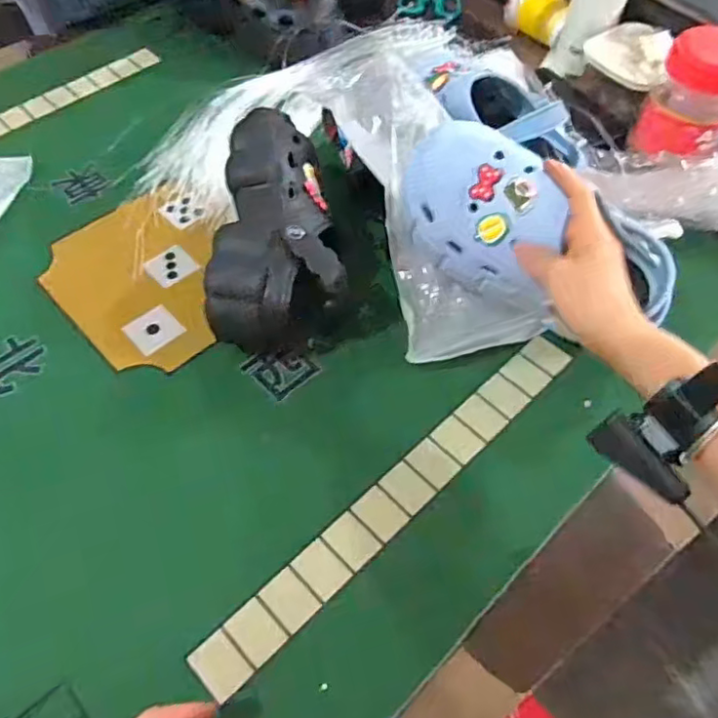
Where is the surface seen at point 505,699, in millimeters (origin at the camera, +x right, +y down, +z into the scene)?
(99, 229, 403)

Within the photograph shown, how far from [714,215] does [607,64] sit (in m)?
0.23

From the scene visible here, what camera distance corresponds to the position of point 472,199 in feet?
1.57

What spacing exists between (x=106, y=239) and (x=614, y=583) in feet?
1.88

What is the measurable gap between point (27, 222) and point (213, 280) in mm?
285

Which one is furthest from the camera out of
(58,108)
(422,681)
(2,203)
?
(58,108)

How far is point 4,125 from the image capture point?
0.74 metres

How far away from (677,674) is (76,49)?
140.4 cm

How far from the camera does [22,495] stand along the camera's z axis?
0.47 m

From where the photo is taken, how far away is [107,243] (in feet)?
2.07

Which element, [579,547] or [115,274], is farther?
[115,274]

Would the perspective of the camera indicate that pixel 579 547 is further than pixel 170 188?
No

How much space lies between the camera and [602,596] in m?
0.44

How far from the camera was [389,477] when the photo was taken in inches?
19.17

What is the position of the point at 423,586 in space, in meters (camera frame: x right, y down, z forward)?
(0.048, 0.169, 0.446)

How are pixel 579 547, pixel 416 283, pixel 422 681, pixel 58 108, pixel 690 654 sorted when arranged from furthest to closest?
pixel 690 654
pixel 58 108
pixel 416 283
pixel 579 547
pixel 422 681

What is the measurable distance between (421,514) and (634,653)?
89.7 centimetres

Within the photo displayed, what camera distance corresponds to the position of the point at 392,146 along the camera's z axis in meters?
0.54

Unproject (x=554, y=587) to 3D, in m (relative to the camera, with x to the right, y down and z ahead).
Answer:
(0.147, 0.172, 0.450)

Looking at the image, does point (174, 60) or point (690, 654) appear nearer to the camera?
point (174, 60)

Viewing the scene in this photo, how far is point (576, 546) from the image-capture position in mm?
466

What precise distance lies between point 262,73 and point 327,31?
112 mm

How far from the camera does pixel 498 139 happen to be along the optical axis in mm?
480
